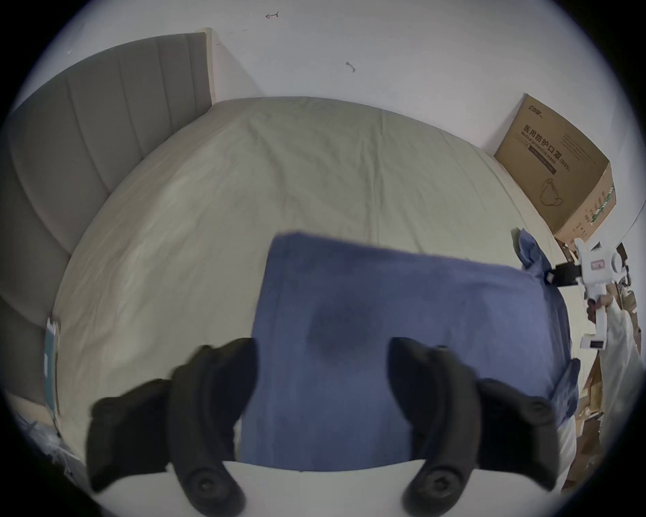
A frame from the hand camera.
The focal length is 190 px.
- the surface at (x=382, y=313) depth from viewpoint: 18.2 cm
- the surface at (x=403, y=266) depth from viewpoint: 21.5 cm
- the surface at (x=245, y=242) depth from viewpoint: 20.7 cm
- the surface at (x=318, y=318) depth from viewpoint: 17.3 cm
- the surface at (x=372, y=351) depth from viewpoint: 16.1 cm
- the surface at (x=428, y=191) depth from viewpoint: 31.3 cm
